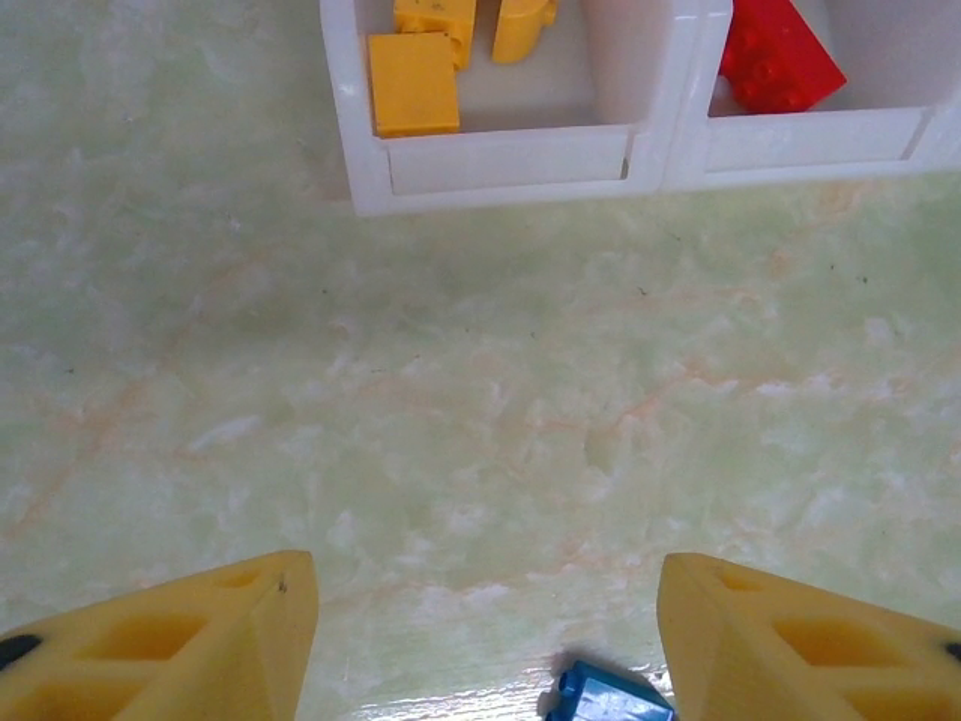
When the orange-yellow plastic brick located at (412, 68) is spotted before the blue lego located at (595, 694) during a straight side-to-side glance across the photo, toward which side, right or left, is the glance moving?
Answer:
right
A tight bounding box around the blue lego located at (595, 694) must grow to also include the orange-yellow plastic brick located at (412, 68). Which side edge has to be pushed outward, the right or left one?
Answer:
left
